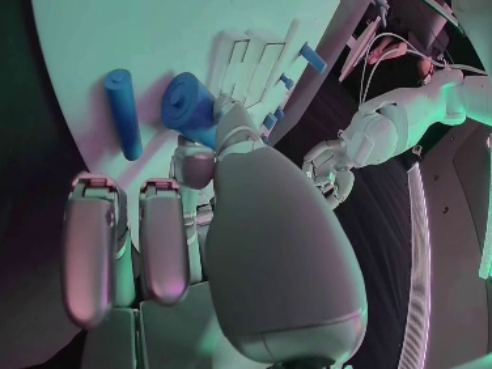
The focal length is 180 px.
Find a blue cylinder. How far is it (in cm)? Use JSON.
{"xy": [122, 110], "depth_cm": 7.9}
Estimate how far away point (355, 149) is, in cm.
29.8
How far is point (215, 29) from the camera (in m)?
0.109
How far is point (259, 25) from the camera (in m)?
0.139
